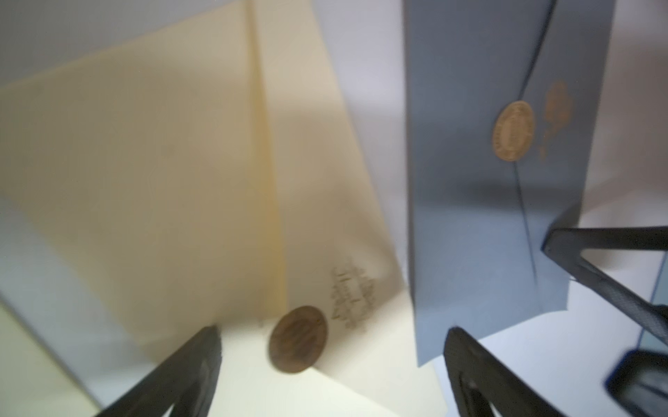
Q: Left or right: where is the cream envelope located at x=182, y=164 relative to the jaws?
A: left
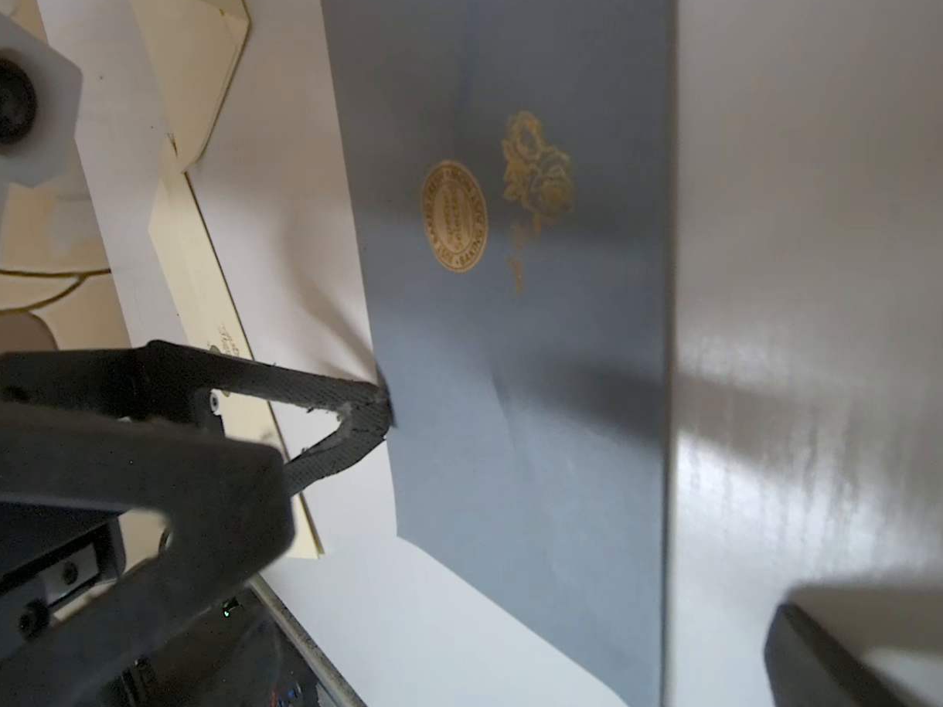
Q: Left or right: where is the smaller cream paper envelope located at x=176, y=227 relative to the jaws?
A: left
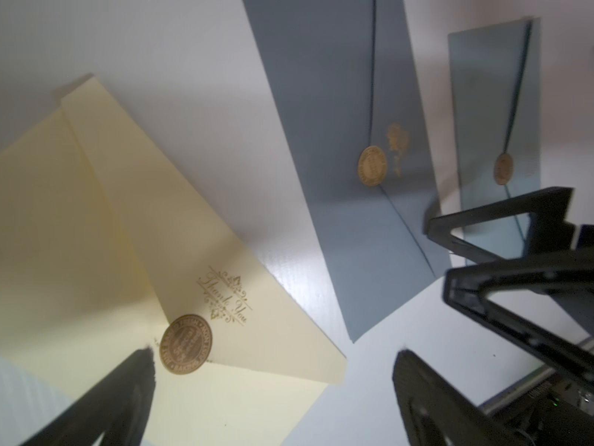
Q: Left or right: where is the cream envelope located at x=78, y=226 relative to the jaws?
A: left
